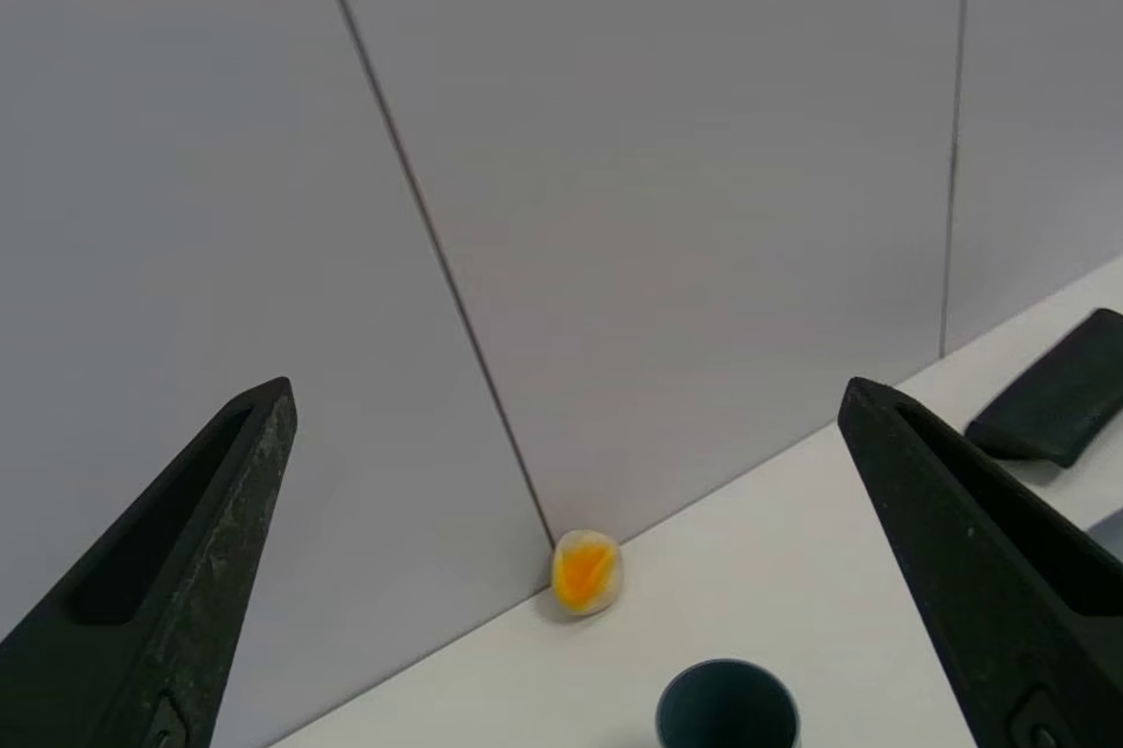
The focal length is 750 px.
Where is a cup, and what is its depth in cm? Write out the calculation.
Pixel: (726, 720)
Opposite edges: (658, 737), (799, 737)
Apparent size = 799 − 658 = 141 px
Real size ≈ 7.4 cm
Distance from the camera = focal length × real size ÷ apparent size = 750 × 7.4 ÷ 141 = 39.4 cm
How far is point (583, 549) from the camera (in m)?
0.59
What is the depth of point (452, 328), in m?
0.48
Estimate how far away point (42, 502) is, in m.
0.43
